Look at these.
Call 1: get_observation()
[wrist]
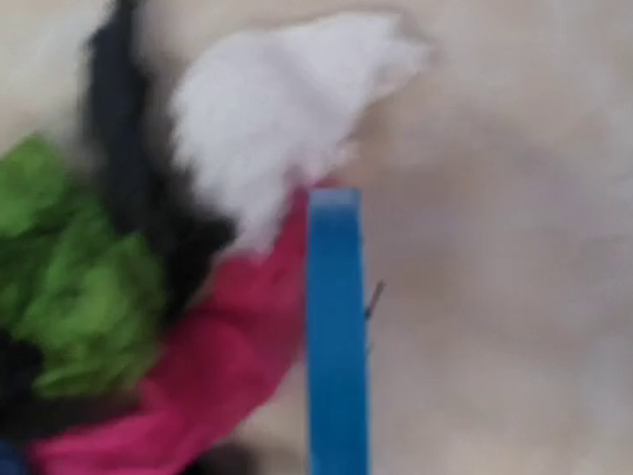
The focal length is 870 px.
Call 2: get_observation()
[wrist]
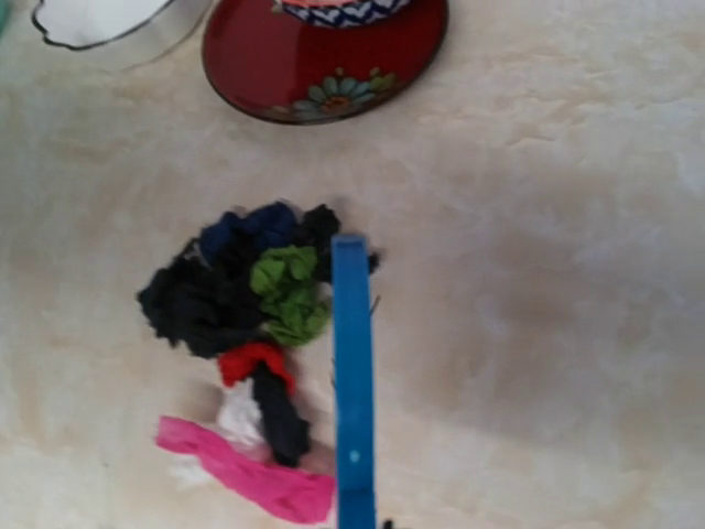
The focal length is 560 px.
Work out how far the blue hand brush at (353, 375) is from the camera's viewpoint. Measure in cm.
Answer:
About 14.1 centimetres.
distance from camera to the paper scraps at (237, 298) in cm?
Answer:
Maybe 26.9 centimetres.
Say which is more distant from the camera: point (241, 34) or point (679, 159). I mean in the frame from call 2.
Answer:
Point (241, 34), by depth.
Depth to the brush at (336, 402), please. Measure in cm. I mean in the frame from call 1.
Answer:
Approximately 14.0 centimetres.
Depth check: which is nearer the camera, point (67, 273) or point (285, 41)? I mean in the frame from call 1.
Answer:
I'd say point (67, 273).
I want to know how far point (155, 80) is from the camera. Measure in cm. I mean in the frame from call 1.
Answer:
About 18.1 centimetres from the camera.
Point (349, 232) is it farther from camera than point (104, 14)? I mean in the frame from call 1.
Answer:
no
